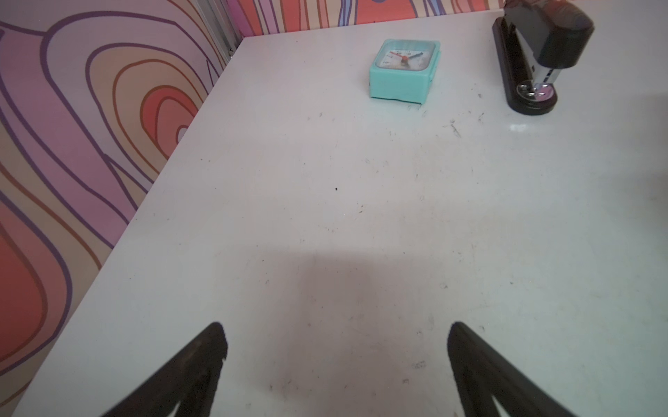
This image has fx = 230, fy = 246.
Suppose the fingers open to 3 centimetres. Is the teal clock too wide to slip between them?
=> yep
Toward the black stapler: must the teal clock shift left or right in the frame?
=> right
